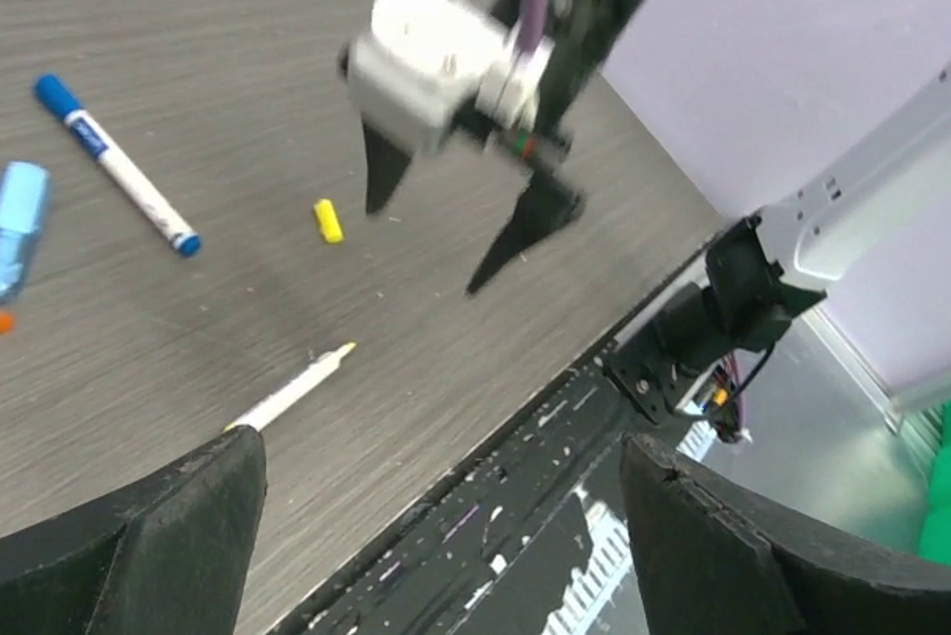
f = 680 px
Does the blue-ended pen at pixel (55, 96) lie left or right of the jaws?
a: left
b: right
a: left
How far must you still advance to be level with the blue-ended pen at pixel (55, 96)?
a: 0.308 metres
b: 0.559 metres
a: 0.308 metres
